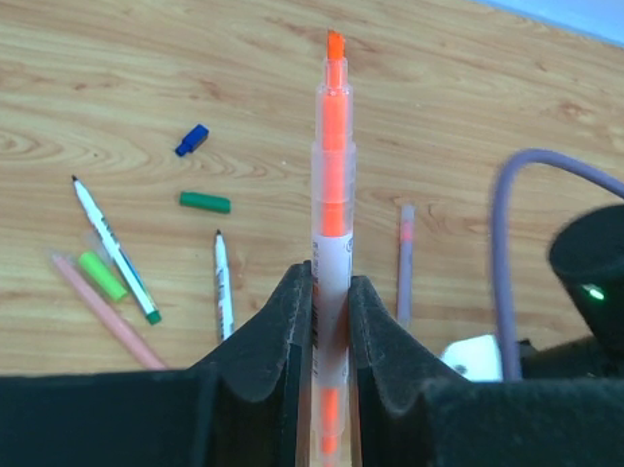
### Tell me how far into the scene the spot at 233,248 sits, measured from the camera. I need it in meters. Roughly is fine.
approximately 0.44 meters

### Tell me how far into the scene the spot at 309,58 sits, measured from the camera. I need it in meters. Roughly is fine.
approximately 0.55 meters

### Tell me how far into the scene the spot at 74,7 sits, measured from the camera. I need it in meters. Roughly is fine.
approximately 0.49 meters

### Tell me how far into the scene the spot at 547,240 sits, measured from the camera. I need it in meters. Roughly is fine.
approximately 0.55 meters

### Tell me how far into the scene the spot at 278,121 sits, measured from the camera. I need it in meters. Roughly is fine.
approximately 0.51 meters

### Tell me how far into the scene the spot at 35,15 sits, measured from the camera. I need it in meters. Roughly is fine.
approximately 0.47 meters

